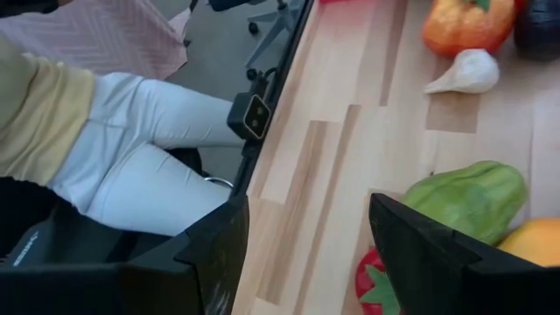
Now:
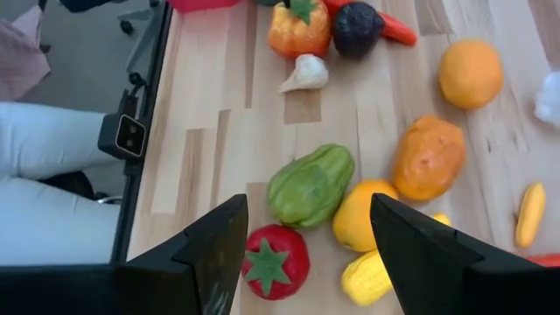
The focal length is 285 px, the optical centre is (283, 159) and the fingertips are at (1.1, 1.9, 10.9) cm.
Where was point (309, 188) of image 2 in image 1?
[462, 210]
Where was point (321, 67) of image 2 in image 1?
[493, 66]
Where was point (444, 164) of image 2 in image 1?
out of view
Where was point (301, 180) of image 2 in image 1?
[451, 198]
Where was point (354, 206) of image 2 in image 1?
[529, 248]
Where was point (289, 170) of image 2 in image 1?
[434, 182]
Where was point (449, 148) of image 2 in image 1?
out of view
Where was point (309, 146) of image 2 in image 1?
[456, 160]
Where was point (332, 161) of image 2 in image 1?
[497, 182]
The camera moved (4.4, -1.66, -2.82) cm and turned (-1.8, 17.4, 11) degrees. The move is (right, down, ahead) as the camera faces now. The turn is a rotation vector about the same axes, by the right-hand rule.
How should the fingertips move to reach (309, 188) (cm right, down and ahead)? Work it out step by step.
Same point in image 1: (462, 210)
Lens distortion: small
With the camera's turn undone = (462, 210) rotated by (1.8, -17.4, -11) degrees = (363, 172)
Shift in x = 363 - 309 = 54 px
Pixels from centre = 363 - 283 = 80 px
Depth = (focal length * move right - pixels from centre * move ahead) / shift = (285 * 4.4 - 80 * (-2.82)) / 54 = (1254 - (-225.6)) / 54 = 1479.6 / 54 = 27.4 cm
Right of the camera = (x - centre x) * depth / focal length = (309 - 283) * 27.4 / 285 = 2.5 cm
Down from the camera = (y - centre y) * depth / focal length = (188 - 159) * 27.4 / 285 = 2.8 cm
From the fingertips = (right, down, depth) - fingertips = (2.5, 2.8, 27.4) - (1.1, 1.9, 10.9) = (1.4, 0.9, 16.5) cm
Between the fingers? no
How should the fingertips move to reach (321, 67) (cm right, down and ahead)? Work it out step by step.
Same point in image 1: (493, 66)
Lens distortion: small
With the camera's turn undone = (493, 66) rotated by (1.8, -17.4, -11) degrees = (365, 44)
Shift in x = 365 - 321 = 44 px
Pixels from centre = 365 - 283 = 82 px
Depth = (focal length * move right - pixels from centre * move ahead) / shift = (285 * 4.4 - 82 * (-2.82)) / 44 = (1254 - (-231.24)) / 44 = 1485.24 / 44 = 33.8 cm
Right of the camera = (x - centre x) * depth / focal length = (321 - 283) * 33.8 / 285 = 4.5 cm
Down from the camera = (y - centre y) * depth / focal length = (67 - 159) * 33.8 / 285 = -10.9 cm
From the fingertips = (right, down, depth) - fingertips = (4.5, -10.9, 33.8) - (1.1, 1.9, 10.9) = (3.4, -12.8, 22.9) cm
Between the fingers? no
